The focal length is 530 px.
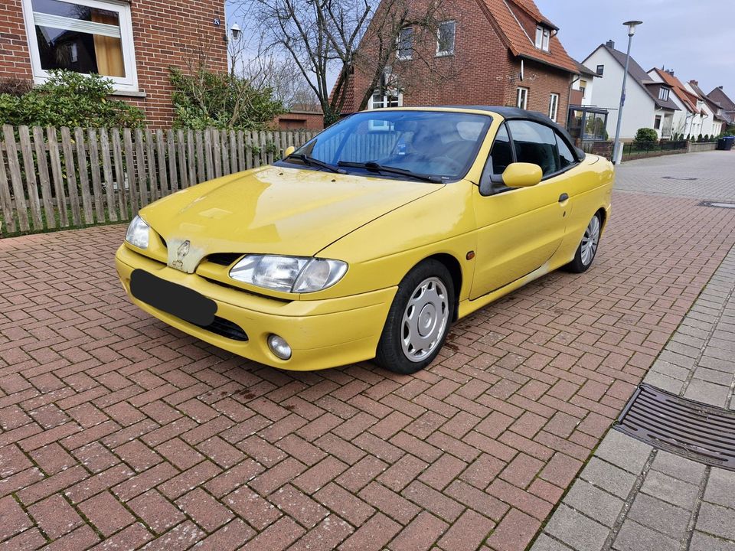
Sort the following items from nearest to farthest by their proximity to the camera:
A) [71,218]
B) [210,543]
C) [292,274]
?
[210,543]
[292,274]
[71,218]

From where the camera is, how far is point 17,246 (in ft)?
19.4

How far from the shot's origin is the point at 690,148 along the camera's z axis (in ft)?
132

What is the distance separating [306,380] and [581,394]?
168 cm

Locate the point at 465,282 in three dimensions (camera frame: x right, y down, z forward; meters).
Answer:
(0.66, 0.05, 3.56)

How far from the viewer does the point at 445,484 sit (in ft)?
7.88

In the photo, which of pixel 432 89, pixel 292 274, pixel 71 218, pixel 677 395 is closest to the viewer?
pixel 292 274

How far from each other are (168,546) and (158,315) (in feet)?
5.20

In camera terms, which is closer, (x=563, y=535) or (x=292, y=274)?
(x=563, y=535)

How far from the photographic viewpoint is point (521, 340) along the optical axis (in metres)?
3.95

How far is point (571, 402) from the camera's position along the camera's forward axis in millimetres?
3135

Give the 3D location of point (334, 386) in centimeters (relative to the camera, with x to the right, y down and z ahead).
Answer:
(-20, 67, 318)

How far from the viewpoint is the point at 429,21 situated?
51.8ft

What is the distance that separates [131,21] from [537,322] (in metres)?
8.84

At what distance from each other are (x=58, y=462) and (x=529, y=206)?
343 cm

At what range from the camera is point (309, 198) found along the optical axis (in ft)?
10.6

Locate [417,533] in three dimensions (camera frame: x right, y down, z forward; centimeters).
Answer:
(20, 103, 211)

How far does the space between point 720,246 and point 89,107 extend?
9.08 meters

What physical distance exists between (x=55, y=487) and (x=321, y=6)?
14.6 m

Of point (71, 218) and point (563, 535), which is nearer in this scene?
point (563, 535)

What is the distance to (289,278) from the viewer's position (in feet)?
8.83

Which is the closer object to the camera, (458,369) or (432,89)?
(458,369)

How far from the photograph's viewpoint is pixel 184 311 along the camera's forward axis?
2990mm
